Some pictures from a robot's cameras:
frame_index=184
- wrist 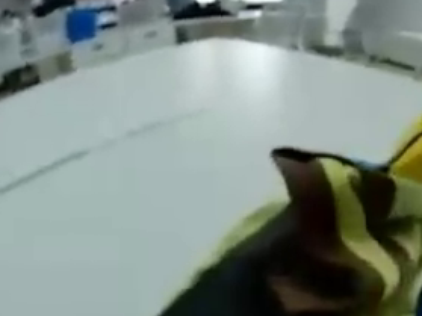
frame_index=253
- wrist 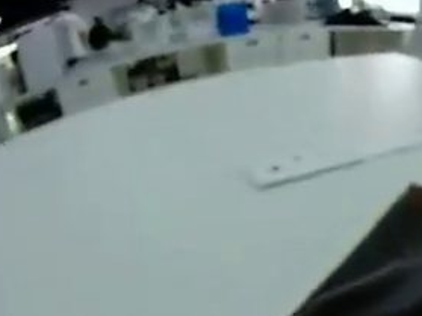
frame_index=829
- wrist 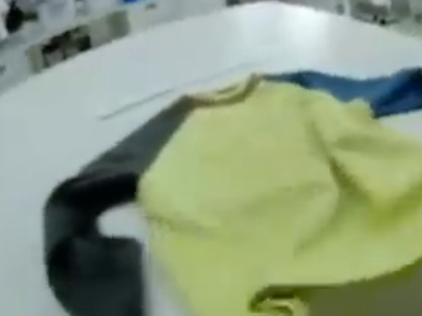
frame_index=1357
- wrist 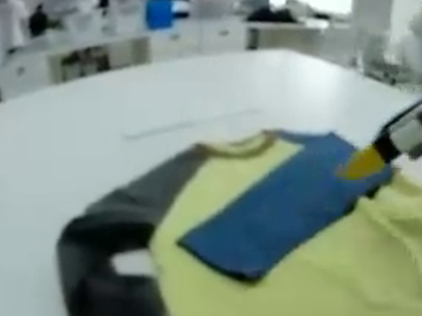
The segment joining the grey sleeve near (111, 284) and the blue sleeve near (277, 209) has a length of 18.7 cm.
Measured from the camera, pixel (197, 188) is 38.3 cm away.
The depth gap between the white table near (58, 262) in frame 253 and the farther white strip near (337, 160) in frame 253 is 6.3 cm.
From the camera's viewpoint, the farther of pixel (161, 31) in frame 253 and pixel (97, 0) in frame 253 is pixel (97, 0) in frame 253.
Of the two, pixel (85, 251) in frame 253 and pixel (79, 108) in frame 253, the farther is pixel (79, 108) in frame 253.
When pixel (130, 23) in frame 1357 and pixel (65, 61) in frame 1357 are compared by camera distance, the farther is pixel (65, 61) in frame 1357.
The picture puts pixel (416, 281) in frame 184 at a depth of 14.1 cm.
